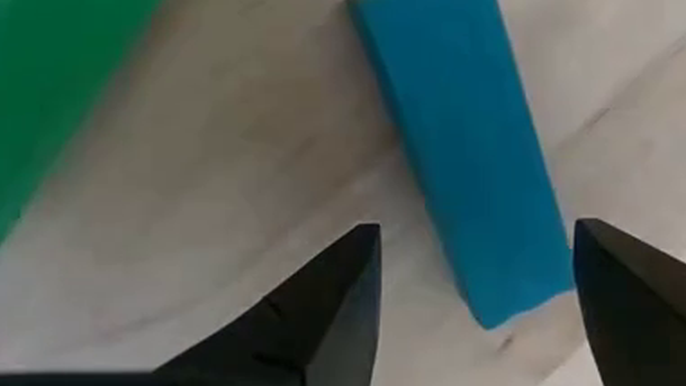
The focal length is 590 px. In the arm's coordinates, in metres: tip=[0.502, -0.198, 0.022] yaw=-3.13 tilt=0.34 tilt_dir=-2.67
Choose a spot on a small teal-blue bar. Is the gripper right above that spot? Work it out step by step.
Small teal-blue bar: pixel (463, 128)
Where the gripper would land: (461, 230)
Offset right in the picture: about 0.000 m
Offset up in the picture: about 0.020 m
Picture right, in the arm's axes = (cos(yaw), sin(yaw)) = (cos(-3.13), sin(-3.13)) = (-1.000, -0.012)
Picture up, in the arm's axes = (-sin(yaw), cos(yaw)) = (0.012, -1.000)
Move = offset right * picture right + offset up * picture up = 0.000 * (-1.000, -0.012) + 0.020 * (0.012, -1.000) = (0.000, -0.020) m
New position = tip + move = (0.502, -0.198) + (0.000, -0.020) = (0.502, -0.218) m
Distance to move = sqrt(0.000^2 + (-0.020)^2) = 0.02000 m
Lined up (within 0.02 m)? 0.02000 >= 0.02, so no
